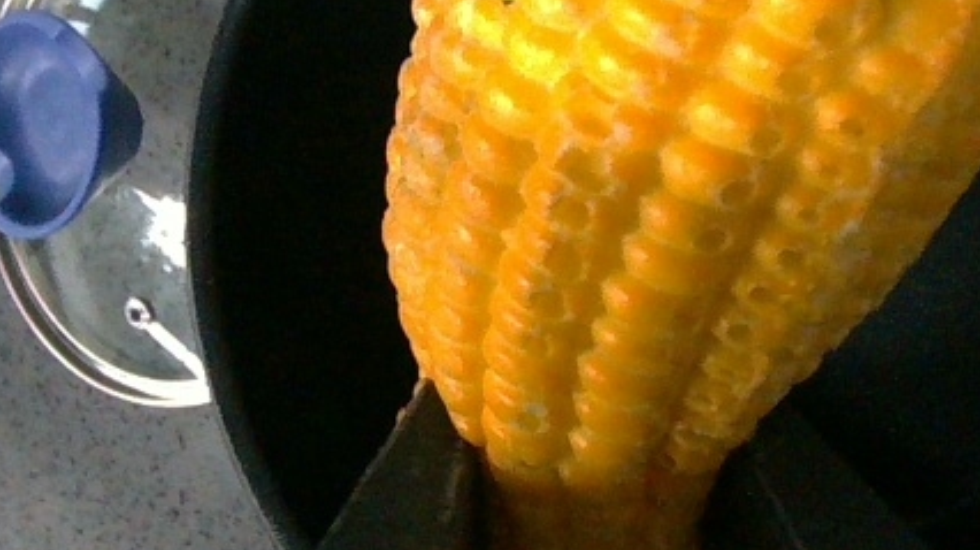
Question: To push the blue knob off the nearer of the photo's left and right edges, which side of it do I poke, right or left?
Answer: right

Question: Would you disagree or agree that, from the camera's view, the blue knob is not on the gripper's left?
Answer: disagree

